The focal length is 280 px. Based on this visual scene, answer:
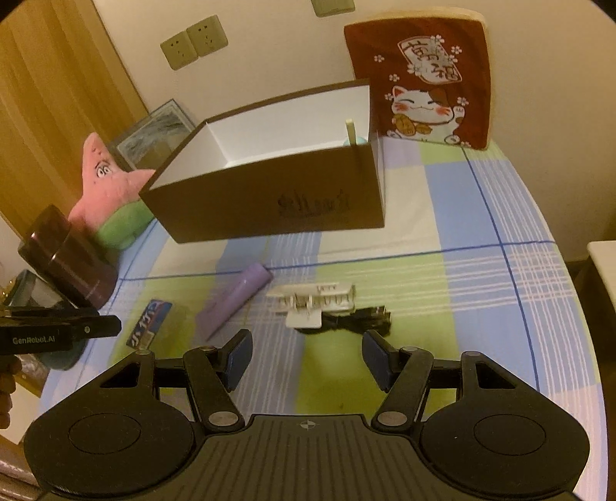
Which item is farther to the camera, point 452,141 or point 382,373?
point 452,141

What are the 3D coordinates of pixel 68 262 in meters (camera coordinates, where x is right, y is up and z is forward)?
(-0.395, 0.007, 0.355)

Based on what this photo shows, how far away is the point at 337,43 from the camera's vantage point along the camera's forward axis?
1.599 feet

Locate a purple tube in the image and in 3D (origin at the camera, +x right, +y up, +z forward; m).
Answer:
(235, 299), at (-0.083, -0.037, 0.325)

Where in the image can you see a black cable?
(347, 322)

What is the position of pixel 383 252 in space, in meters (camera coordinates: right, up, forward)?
(0.088, 0.016, 0.325)

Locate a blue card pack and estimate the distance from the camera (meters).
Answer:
[148,324], 0.318 meters

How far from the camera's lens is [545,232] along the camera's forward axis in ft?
0.864

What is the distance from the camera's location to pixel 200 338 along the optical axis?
32.5cm

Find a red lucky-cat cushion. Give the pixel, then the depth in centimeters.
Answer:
[422,77], 35.2 centimeters

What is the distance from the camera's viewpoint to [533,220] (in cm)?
28.0

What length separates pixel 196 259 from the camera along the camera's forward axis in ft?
1.382

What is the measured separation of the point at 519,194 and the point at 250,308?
39.1 centimetres

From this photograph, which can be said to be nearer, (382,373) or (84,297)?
(382,373)

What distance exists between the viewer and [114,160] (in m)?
0.493

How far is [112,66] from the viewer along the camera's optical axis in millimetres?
487

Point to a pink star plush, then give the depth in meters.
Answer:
(112, 189), 0.440 meters

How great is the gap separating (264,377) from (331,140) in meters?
0.437

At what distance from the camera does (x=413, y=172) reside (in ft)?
1.305

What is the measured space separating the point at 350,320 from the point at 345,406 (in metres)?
0.079

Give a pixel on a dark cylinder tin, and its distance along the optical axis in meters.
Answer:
(66, 256), 0.351 meters

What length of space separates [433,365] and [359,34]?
18.72 inches

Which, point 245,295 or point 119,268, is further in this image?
point 119,268
